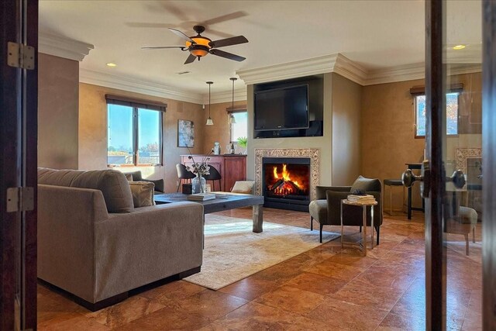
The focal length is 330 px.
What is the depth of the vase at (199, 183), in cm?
418.4
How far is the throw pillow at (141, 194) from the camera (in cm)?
271.3
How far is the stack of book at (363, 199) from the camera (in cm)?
352.7
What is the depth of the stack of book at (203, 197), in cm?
373.2
